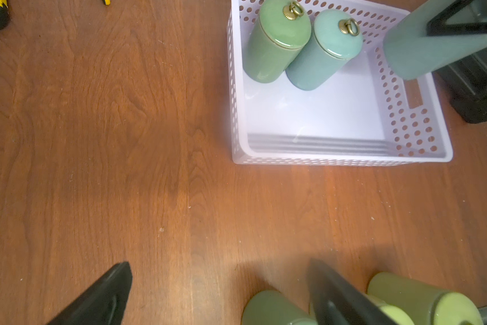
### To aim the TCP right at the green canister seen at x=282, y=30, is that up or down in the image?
up

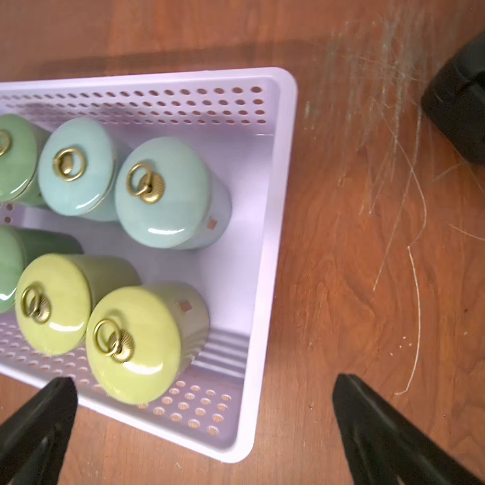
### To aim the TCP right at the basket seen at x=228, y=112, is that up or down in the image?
up

